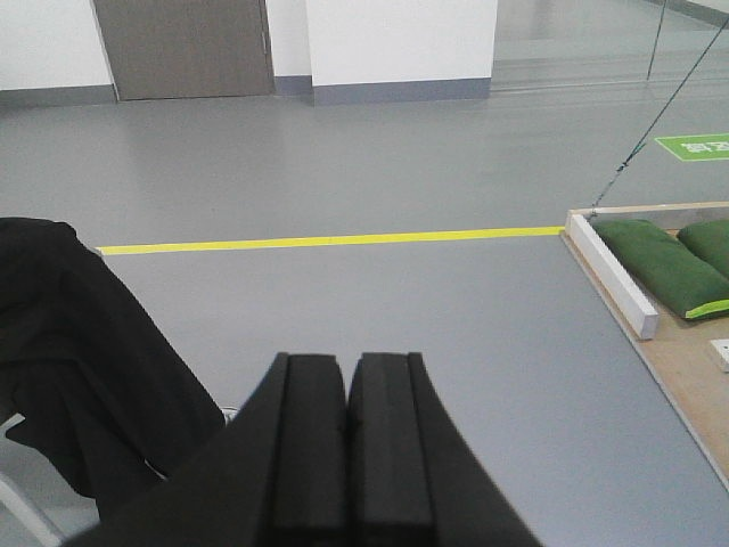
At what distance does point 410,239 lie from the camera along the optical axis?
1885mm

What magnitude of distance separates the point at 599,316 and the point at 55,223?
1.312 m

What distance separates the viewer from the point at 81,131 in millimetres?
3052

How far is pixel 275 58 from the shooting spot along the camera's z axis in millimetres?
3291

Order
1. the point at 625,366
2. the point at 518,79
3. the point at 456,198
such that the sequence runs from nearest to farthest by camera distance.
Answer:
the point at 625,366 < the point at 456,198 < the point at 518,79

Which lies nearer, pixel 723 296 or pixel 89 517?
pixel 89 517

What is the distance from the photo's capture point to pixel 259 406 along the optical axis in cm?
10.5

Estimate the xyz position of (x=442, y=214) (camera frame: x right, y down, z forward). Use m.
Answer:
(0.337, -0.119, 2.027)

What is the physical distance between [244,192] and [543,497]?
1615mm

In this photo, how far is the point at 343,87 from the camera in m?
3.123

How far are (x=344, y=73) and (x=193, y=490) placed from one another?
3157 mm

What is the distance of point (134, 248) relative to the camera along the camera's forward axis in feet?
6.442

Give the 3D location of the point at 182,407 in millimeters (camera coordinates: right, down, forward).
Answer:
(-250, 240, 852)

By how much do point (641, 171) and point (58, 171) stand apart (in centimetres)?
250.8

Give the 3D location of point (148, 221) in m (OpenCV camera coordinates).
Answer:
(-0.753, -0.098, 2.127)

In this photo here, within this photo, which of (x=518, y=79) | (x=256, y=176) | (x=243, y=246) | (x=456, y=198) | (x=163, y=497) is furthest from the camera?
(x=518, y=79)

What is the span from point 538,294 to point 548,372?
0.308 metres

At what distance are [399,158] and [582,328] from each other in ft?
4.075

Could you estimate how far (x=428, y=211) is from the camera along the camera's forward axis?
2.058 meters

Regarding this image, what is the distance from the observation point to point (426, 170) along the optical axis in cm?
236.5

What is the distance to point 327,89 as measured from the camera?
10.266ft

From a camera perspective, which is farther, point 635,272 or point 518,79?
point 518,79

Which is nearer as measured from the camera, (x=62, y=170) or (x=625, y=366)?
(x=625, y=366)
